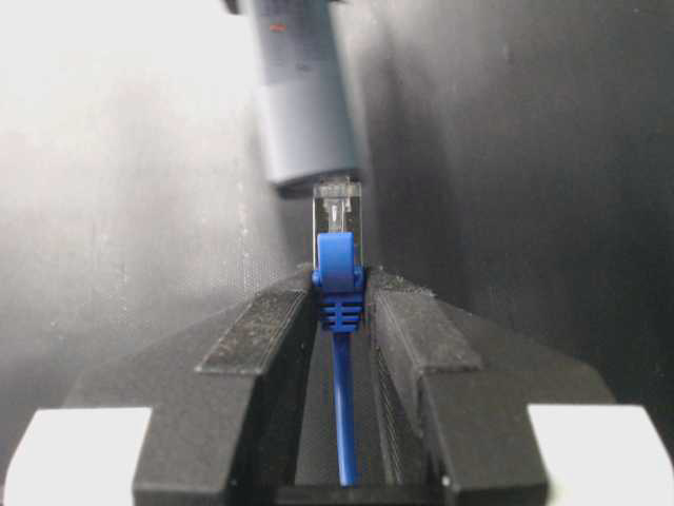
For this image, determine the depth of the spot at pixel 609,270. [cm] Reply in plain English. Maybe 18.1 cm.
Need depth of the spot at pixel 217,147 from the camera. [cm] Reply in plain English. The depth is 20.8 cm.
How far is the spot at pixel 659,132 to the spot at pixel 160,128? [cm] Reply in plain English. Best guess: 14.6 cm.
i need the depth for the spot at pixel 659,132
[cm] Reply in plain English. Roughly 18.9 cm from the viewpoint.
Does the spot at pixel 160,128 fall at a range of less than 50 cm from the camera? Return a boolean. true
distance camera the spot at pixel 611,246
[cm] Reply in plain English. The depth is 18.3 cm.
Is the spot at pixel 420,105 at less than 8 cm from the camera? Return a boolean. false
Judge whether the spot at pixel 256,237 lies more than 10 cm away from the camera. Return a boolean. true
